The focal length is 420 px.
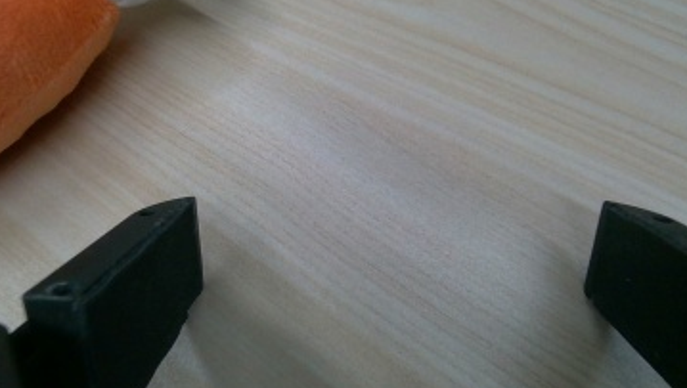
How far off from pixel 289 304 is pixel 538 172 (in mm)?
74

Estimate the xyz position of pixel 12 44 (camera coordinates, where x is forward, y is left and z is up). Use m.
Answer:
(0.094, 0.075, 0.034)

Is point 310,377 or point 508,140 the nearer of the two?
point 310,377

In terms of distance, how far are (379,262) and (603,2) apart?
0.123 metres

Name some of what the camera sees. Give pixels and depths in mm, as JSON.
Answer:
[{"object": "worktop", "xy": [444, 98], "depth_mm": 123}, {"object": "plush toy", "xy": [14, 52], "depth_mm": 94}]

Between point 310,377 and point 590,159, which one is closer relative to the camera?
point 310,377

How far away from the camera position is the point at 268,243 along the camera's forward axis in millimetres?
103

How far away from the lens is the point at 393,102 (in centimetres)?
12.2

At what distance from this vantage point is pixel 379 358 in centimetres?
9.1

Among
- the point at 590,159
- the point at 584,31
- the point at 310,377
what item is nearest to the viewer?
the point at 310,377

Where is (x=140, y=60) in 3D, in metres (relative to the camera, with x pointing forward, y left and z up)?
(0.131, 0.064, 0.042)

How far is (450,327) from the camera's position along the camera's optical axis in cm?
9.4

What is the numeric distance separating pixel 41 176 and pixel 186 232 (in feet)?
0.209

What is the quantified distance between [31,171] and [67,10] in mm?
44

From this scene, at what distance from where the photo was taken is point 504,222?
0.105m

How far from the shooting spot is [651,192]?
108 mm

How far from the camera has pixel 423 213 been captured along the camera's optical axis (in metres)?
0.106

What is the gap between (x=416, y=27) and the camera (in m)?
0.136
